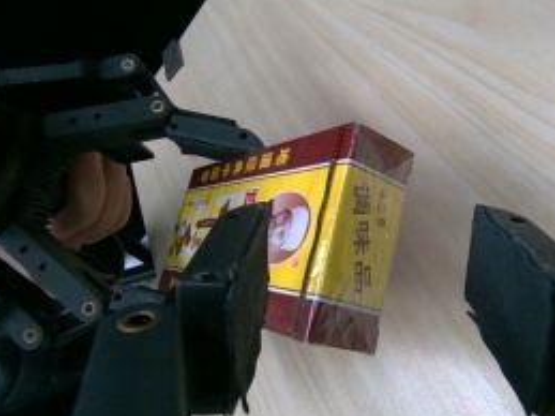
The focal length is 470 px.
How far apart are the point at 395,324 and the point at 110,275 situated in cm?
11.3

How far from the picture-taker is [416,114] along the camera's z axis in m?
0.201

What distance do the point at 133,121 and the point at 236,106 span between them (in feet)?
0.459

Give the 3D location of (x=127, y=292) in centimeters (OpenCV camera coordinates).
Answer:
(-5.5, 3.2, 18.0)

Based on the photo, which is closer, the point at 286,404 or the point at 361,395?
the point at 361,395

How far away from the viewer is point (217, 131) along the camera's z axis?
181mm

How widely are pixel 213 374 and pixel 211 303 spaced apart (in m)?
0.012

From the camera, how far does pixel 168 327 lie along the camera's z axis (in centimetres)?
6.8

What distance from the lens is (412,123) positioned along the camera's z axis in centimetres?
20.2

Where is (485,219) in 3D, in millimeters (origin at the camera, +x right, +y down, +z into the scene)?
(42, 2, 91)

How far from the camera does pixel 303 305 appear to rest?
0.118 m

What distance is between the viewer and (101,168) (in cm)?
23.6

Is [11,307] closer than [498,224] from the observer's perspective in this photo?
No

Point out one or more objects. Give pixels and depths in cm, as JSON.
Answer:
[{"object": "box", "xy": [331, 230], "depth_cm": 11.8}]

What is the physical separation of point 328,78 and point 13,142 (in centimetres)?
15.2

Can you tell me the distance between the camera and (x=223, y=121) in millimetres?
185

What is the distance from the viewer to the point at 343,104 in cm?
23.9

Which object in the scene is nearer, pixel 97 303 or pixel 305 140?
pixel 305 140
